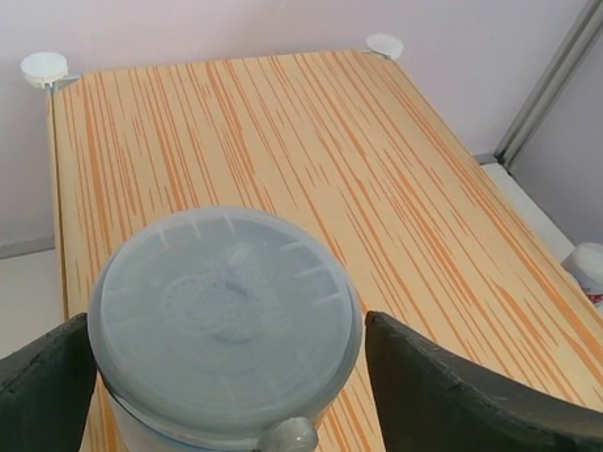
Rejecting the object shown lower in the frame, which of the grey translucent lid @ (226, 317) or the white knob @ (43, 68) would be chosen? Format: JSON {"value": "the white knob"}
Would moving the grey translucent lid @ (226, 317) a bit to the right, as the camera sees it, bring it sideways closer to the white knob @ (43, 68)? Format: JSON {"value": "no"}
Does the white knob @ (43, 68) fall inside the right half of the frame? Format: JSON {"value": "no"}
